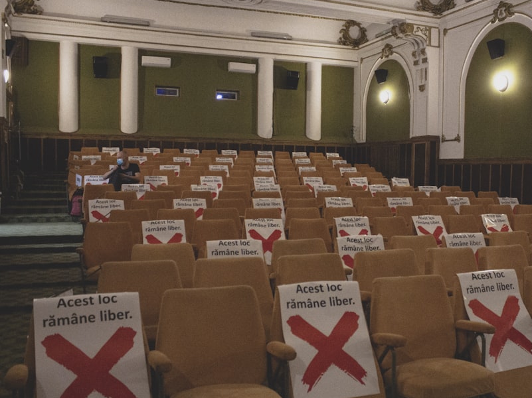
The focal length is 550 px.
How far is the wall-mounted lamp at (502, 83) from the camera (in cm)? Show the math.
Edge pixels: (501, 72), (501, 92)
True size ≈ 35.0 cm
Size in the image = 92 − 72 = 20 px
Distance = focal length × true size / size in the image = 550 × 35.0 / 20 = 962.5 cm
